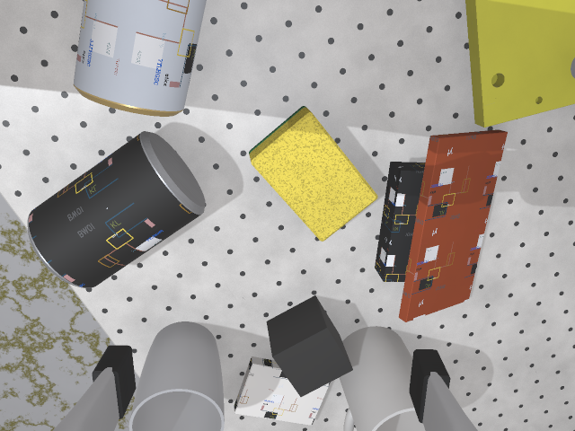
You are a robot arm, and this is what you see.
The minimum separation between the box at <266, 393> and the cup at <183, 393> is 3.3 centimetres.
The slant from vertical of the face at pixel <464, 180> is 65°.
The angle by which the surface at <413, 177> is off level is 0°.
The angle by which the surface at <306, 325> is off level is 90°.
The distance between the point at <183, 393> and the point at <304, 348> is 12.6 centimetres.
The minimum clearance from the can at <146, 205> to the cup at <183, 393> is 7.9 centimetres.
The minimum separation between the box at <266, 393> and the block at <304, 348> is 0.4 centimetres.
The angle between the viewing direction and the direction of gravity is 23°.
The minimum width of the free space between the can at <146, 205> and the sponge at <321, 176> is 4.6 centimetres.
